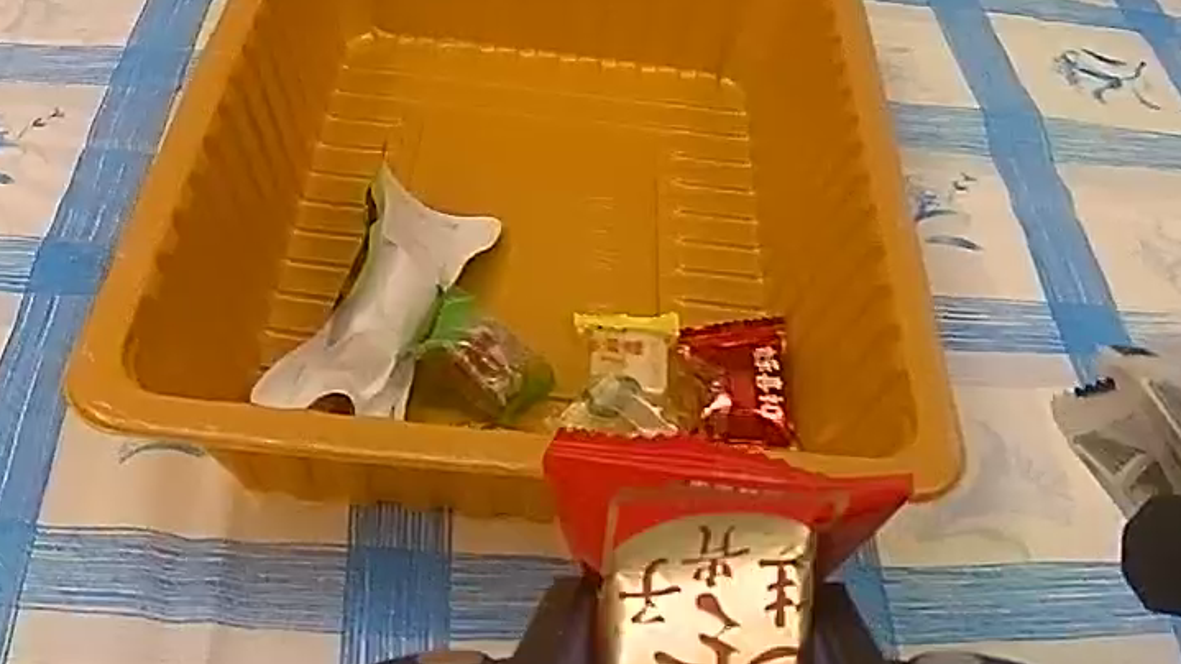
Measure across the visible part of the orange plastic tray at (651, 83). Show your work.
Physical span ≈ 21.5 cm
Edges: (152, 160), (914, 235)
Span in the image = √((914 − 152)² + (235 − 160)²) = 766 px
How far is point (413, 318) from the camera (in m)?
0.348
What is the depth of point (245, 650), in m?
0.287
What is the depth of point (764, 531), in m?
0.145
